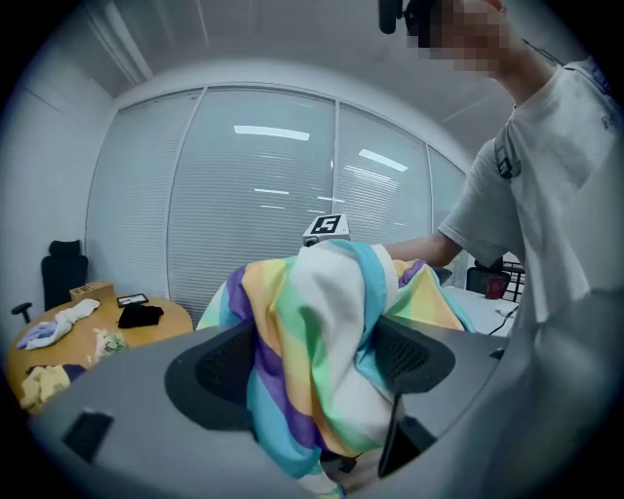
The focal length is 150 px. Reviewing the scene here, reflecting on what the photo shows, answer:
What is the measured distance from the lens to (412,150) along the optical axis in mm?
1156

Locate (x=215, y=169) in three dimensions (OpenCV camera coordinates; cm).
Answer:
(-61.0, -50.5, 75.8)

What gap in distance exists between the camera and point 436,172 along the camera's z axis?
1267mm

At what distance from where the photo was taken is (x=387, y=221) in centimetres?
109.0

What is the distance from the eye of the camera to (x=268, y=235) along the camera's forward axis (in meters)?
0.873

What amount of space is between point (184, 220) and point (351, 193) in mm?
1120

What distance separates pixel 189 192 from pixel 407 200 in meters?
1.660

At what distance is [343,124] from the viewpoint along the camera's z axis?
949 mm

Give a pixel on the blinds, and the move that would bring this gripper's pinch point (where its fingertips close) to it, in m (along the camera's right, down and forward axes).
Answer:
(254, 215), offset (-0.361, -0.256, 0.735)

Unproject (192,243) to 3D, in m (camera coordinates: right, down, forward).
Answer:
(-0.739, -0.038, 0.754)

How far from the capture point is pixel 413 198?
1167 mm

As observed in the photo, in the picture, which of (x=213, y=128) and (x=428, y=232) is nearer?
(x=213, y=128)

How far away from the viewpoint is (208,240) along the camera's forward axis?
78.0cm

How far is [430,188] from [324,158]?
1.190m

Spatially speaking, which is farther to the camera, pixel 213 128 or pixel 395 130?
pixel 395 130

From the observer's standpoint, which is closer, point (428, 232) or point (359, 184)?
point (359, 184)

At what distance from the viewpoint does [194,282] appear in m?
0.768

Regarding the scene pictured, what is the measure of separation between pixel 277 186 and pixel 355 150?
2.203ft
